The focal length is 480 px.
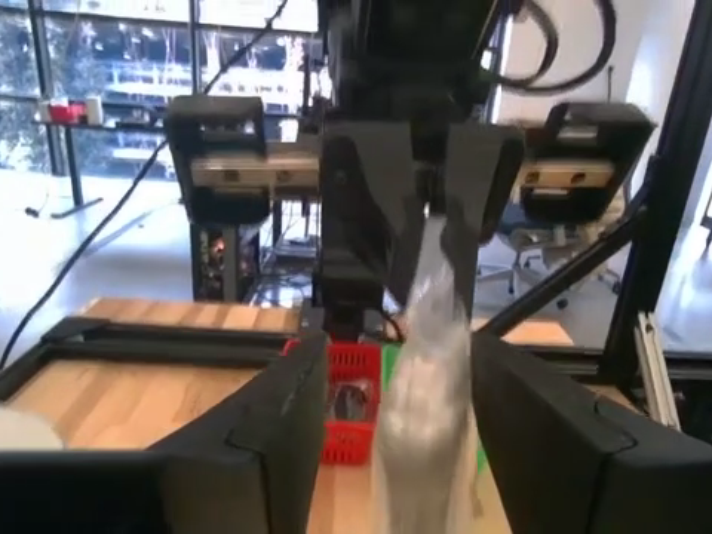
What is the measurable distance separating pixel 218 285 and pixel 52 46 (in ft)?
9.519

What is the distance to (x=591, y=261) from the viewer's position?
561mm

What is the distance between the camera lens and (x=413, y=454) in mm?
95

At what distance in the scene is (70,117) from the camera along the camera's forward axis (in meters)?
3.790

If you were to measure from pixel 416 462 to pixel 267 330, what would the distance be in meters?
0.626

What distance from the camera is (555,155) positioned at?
19.6 centimetres

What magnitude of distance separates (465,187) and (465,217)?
1.2 cm

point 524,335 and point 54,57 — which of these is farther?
point 54,57

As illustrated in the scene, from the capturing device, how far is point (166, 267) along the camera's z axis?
309.4 cm

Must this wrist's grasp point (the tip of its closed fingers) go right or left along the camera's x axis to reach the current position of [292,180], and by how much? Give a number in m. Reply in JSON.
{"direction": "left", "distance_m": 0.036}

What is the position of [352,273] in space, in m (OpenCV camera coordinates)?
(-0.004, 0.008, 0.541)

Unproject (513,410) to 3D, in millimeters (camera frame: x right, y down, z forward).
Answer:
(27, 24, 81)

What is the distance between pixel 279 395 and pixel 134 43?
456.3cm

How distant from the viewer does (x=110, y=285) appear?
2.788 metres

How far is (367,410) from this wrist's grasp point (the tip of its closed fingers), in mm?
422

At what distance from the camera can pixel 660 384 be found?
558mm

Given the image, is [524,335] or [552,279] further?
[524,335]

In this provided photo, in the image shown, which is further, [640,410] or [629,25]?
[629,25]

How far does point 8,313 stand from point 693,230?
555.3 centimetres

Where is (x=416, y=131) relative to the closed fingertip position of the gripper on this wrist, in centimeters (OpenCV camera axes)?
(1.2, -7.2, 7.5)

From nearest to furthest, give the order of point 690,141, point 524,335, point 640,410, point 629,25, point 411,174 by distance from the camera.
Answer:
1. point 411,174
2. point 690,141
3. point 640,410
4. point 524,335
5. point 629,25

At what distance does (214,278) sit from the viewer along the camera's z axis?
2.533 m

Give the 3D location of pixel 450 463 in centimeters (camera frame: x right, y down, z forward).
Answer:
(1.9, 4.0, 9.7)

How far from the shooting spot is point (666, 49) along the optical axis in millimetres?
3676

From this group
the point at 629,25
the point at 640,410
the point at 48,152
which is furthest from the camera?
the point at 48,152

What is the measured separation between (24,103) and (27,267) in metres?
1.860

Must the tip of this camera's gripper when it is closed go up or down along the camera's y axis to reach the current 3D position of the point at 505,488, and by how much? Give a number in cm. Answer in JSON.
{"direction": "down", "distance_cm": 1.9}
